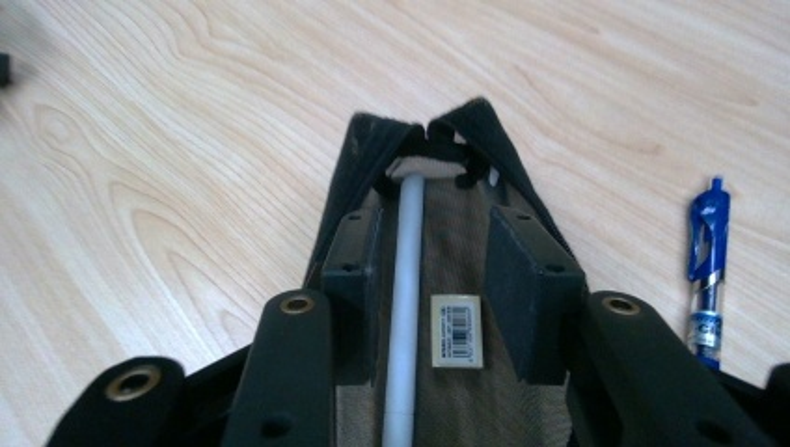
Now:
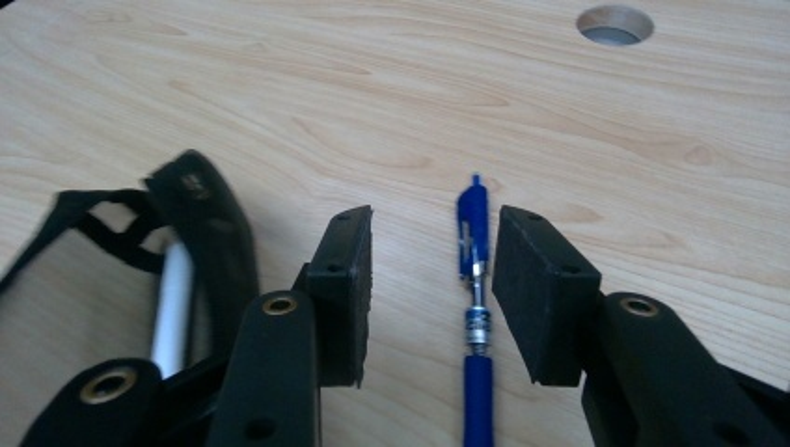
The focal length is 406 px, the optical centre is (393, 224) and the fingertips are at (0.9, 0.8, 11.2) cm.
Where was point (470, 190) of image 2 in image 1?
[708, 193]
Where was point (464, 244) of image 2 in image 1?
[699, 248]
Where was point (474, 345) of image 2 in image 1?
[701, 347]
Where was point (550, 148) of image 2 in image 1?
out of view
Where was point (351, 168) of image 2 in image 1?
[576, 136]
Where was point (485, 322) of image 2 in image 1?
[717, 327]
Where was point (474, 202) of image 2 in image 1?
[713, 206]
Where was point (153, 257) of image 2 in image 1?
[392, 186]
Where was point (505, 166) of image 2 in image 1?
[745, 174]
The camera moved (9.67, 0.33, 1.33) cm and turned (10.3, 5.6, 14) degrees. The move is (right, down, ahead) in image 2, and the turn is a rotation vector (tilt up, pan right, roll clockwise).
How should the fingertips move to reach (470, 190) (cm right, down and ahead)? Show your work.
Match in image 1: (708, 193)
Lens distortion: small
Corrected for the turn = (708, 193) rotated by (-10.3, -5.6, -14) degrees = (639, 200)
Parallax in x = 639 - 470 = 169 px
Pixels from centre = 639 - 393 = 246 px
Depth = (focal length * move right - pixels from centre * move ahead) / parallax = (406 * 9.67 - 246 * 1.33) / 169 = (3926.02 - 327.18) / 169 = 3598.84 / 169 = 21.3 cm
Right of the camera = (x - centre x) * depth / focal length = (470 - 393) * 21.3 / 406 = 4.0 cm
Down from the camera = (y - centre y) * depth / focal length = (190 - 224) * 21.3 / 406 = -1.8 cm
Offset = (right, down, depth) - fingertips = (4.0, -1.8, 21.3) - (0.9, 0.8, 11.2) = (3.1, -2.6, 10.1) cm
Is that point where the fingertips would close? no
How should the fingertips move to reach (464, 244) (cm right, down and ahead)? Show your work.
Match in image 1: (699, 248)
Lens distortion: small
Corrected for the turn = (699, 248) rotated by (-10.3, -5.6, -14) degrees = (649, 251)
Parallax in x = 649 - 464 = 185 px
Pixels from centre = 649 - 393 = 256 px
Depth = (focal length * move right - pixels from centre * move ahead) / parallax = (406 * 9.67 - 256 * 1.33) / 185 = (3926.02 - 340.48) / 185 = 3585.54 / 185 = 19.4 cm
Right of the camera = (x - centre x) * depth / focal length = (464 - 393) * 19.4 / 406 = 3.4 cm
Down from the camera = (y - centre y) * depth / focal length = (244 - 224) * 19.4 / 406 = 1.0 cm
Offset = (right, down, depth) - fingertips = (3.4, 1.0, 19.4) - (0.9, 0.8, 11.2) = (2.5, 0.2, 8.2) cm
Is that point where the fingertips would close? no
